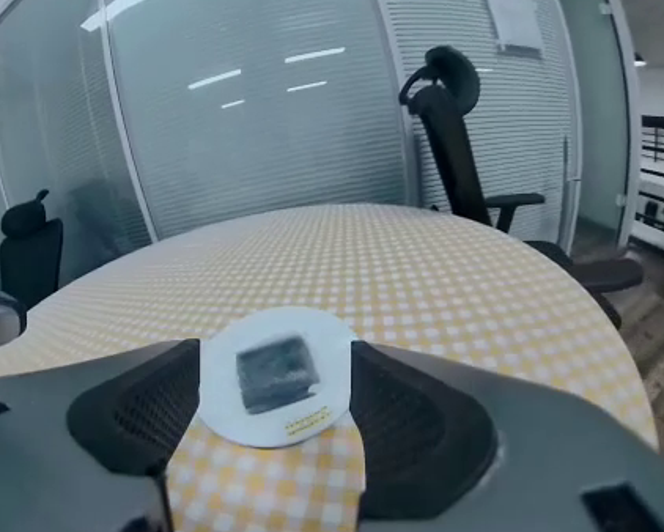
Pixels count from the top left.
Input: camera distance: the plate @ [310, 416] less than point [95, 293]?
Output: yes
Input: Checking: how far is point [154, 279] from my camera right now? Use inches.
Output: 15.5 in
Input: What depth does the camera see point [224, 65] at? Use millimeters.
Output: 587 mm
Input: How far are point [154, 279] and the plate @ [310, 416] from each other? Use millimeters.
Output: 416 mm
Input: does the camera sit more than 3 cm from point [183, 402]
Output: yes
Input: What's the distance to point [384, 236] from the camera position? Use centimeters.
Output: 43.9 cm
